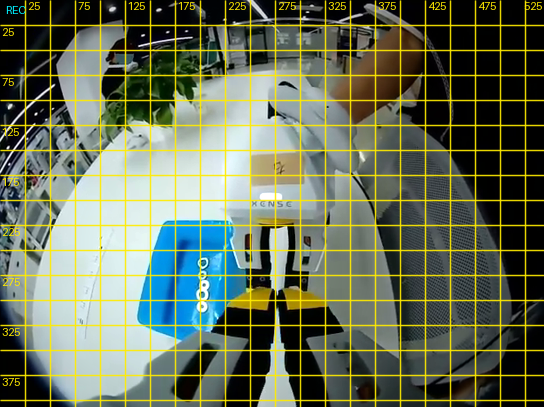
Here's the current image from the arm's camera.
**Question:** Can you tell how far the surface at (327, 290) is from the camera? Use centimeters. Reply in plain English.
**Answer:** Its depth is about 22.5 cm.

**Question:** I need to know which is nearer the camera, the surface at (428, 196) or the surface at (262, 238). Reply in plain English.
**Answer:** The surface at (262, 238) is closer.

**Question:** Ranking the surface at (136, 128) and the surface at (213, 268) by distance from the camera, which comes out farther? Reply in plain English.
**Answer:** The surface at (136, 128) is deeper.

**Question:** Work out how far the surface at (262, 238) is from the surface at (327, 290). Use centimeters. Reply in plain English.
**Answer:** Best guess: 13.7 cm.

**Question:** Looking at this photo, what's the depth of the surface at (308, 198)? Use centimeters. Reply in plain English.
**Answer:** 8.3 cm from the camera.

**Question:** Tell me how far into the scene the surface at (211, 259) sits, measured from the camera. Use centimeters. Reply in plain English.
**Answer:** Maybe 26.7 cm.

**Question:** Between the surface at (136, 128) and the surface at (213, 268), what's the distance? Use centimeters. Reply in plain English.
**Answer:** Somewhere around 61.8 cm.

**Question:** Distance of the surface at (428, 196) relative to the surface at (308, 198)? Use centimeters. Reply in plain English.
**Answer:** The distance is about 28.0 cm.

